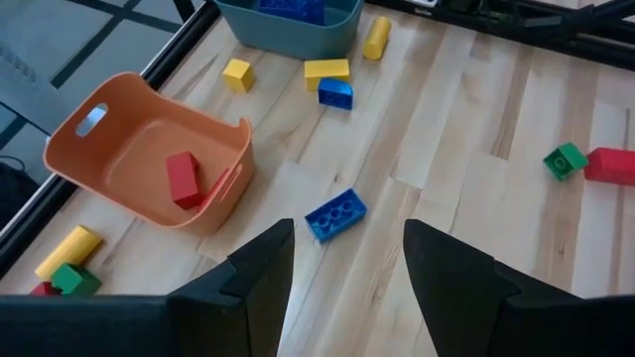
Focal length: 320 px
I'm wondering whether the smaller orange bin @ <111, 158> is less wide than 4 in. No.
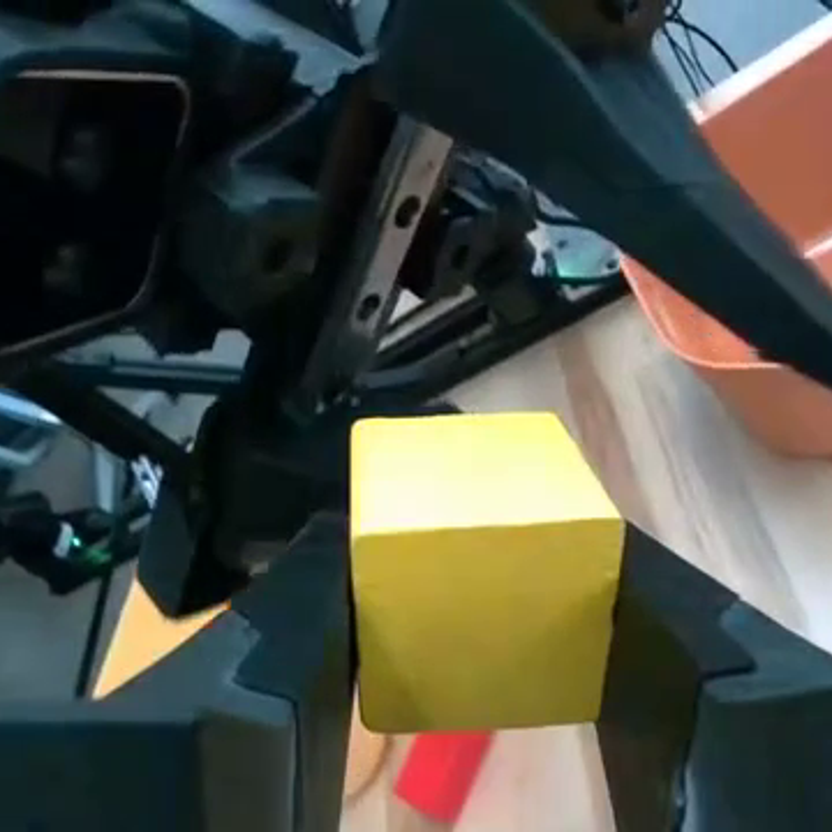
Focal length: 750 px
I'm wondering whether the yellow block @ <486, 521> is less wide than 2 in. Yes.
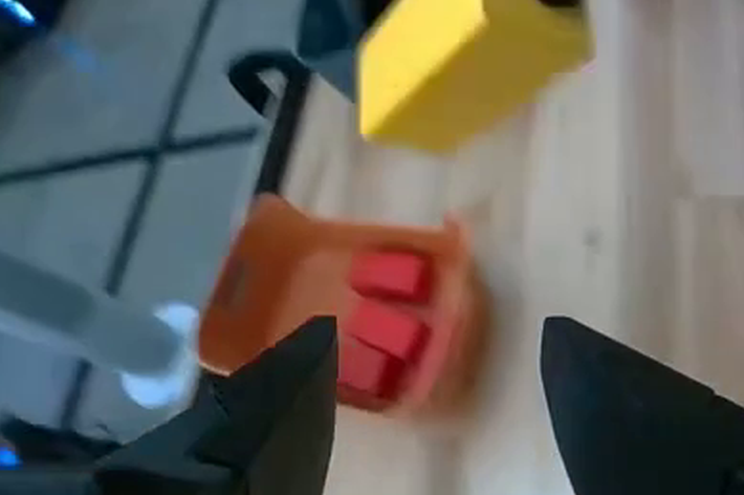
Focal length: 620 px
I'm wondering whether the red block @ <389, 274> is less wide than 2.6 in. Yes.
